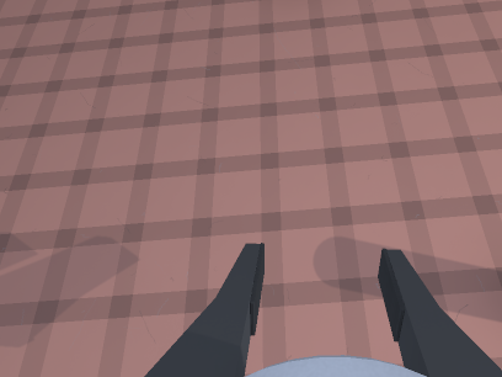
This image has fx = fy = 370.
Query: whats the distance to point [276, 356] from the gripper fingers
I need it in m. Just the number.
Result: 0.086
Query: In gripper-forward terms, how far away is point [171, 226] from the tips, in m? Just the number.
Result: 0.083
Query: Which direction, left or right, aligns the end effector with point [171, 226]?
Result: left
